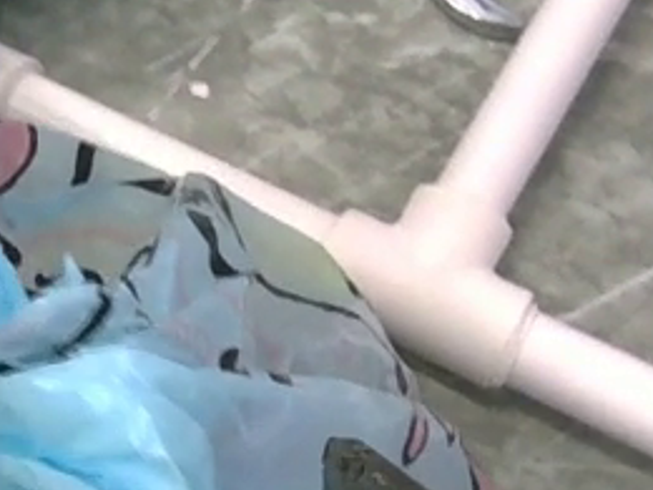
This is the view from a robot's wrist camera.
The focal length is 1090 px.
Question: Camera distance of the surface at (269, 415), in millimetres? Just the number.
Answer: 172

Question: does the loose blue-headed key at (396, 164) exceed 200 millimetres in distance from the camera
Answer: no loose blue-headed key visible

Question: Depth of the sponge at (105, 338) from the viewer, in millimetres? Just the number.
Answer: not found

